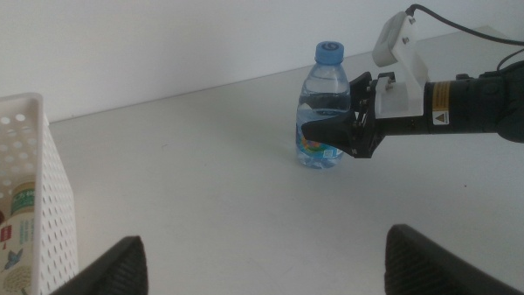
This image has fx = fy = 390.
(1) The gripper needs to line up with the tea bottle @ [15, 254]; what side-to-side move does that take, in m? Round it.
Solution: For the tea bottle @ [15, 254]: 0.23 m to the left.
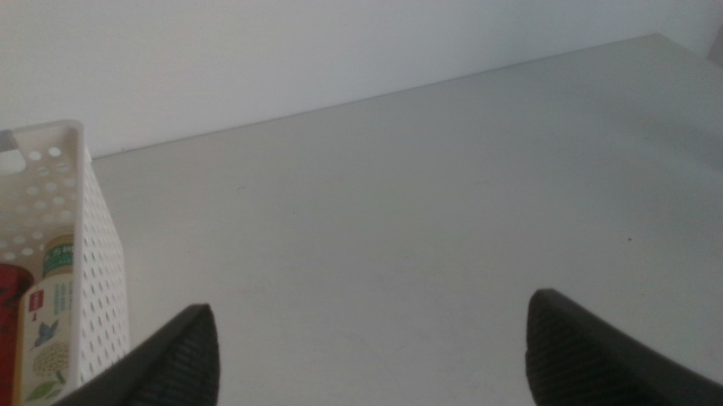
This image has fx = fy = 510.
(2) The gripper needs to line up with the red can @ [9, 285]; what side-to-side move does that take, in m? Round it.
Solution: For the red can @ [9, 285]: 0.30 m to the left.
